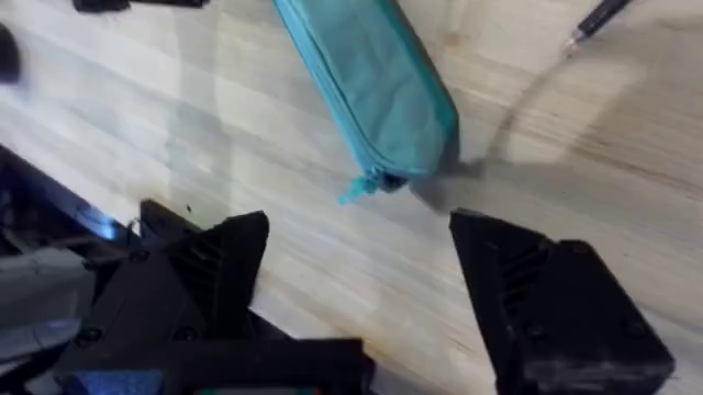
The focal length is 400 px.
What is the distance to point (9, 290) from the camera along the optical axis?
33.5 centimetres

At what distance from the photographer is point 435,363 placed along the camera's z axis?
1.297 feet

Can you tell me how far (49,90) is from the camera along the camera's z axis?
0.607 metres

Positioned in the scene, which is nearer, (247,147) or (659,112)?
(659,112)

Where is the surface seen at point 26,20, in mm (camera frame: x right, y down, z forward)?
(-480, -250, 585)

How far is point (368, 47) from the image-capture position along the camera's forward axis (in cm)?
28.4

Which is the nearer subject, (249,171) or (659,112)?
(659,112)

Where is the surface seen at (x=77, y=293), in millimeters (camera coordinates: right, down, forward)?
(-264, 97, 380)

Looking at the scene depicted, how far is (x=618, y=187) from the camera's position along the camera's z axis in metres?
0.281

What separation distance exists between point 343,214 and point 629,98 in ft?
0.828

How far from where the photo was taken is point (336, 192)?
0.399m

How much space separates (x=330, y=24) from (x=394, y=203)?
0.547 feet

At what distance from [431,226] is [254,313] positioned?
278 mm

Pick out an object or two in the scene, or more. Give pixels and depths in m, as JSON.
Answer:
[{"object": "black pen", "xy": [600, 18], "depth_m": 0.255}]

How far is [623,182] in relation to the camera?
279 millimetres

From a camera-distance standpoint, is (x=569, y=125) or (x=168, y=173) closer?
(x=569, y=125)

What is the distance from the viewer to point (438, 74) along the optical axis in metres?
0.320

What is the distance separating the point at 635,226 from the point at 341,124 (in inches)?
8.63
